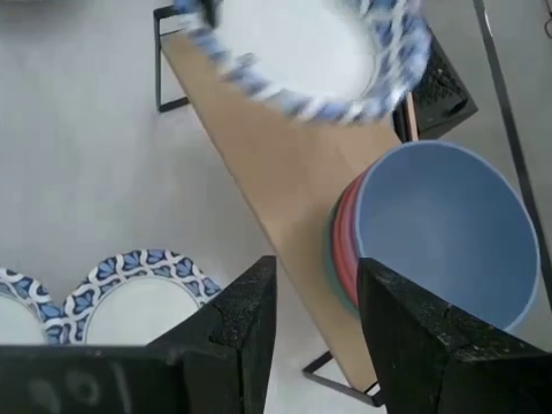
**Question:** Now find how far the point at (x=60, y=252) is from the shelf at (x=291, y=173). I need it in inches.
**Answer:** 11.4 inches

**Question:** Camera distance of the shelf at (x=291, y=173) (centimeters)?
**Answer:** 38.8 centimeters

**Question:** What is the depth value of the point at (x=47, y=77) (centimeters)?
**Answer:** 49.8 centimeters

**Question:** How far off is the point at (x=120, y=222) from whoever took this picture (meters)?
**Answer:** 0.467 meters

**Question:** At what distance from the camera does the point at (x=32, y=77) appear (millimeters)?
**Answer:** 492 millimeters

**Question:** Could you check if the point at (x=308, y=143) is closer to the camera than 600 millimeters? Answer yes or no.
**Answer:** yes

